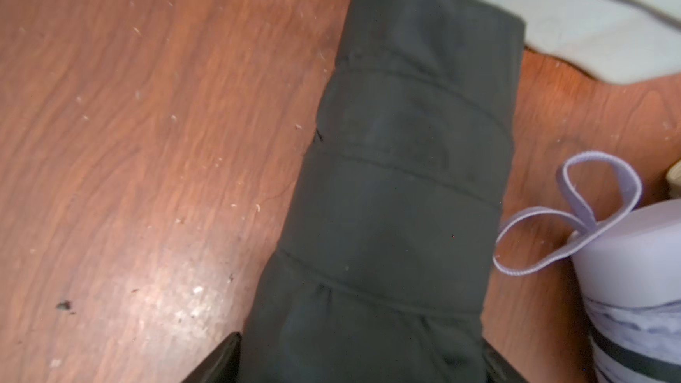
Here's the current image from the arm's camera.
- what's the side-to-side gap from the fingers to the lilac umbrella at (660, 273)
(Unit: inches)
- right: 4.2 inches
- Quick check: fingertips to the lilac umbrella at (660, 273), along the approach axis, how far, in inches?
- 0.4 inches
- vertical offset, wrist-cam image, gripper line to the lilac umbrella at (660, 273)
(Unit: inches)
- up: 1.0 inches
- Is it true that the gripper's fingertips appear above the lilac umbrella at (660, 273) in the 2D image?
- no
